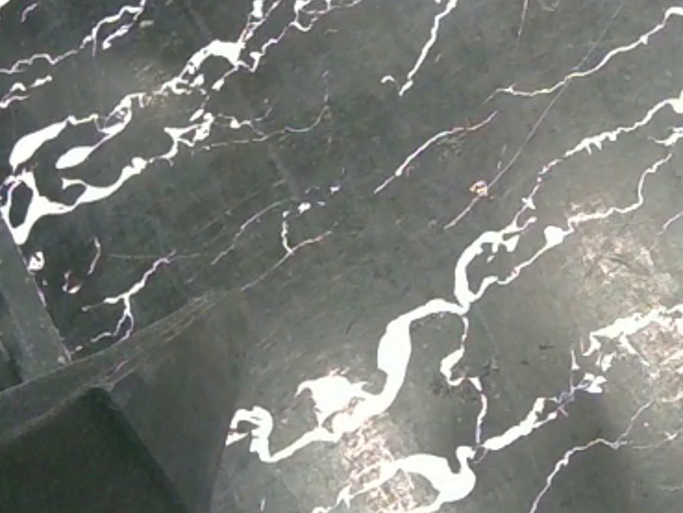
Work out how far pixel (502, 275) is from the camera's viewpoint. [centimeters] The camera is 28.4 centimeters from pixel (502, 275).
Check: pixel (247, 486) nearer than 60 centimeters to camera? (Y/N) Y
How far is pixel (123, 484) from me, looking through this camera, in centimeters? I'd estimate 10.5 centimeters.
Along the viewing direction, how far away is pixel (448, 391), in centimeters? It's about 28.2 centimeters away.
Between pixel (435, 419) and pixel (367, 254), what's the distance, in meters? The distance is about 0.064 meters.
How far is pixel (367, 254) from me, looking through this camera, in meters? Pixel (367, 254) sits about 0.298 meters away.
